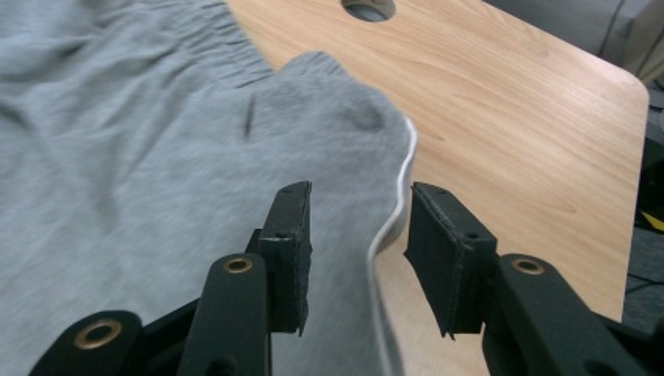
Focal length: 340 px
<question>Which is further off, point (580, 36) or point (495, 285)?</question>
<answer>point (580, 36)</answer>
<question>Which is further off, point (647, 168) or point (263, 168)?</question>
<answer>point (647, 168)</answer>
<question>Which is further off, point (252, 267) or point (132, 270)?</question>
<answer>point (132, 270)</answer>
